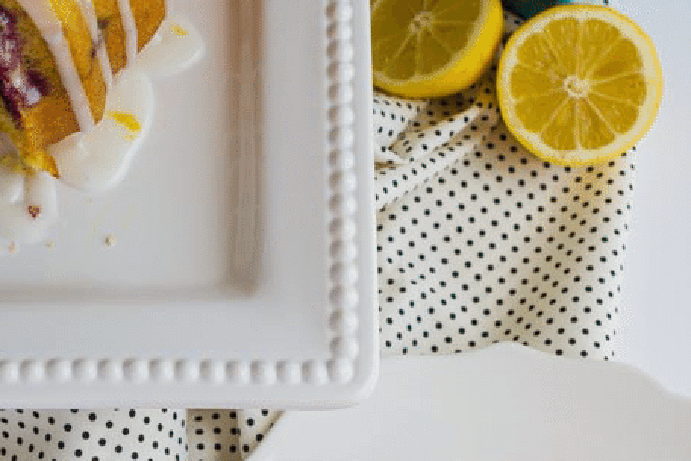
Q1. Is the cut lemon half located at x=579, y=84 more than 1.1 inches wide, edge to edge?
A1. yep

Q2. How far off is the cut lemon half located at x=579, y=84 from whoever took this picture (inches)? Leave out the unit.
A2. 28.5

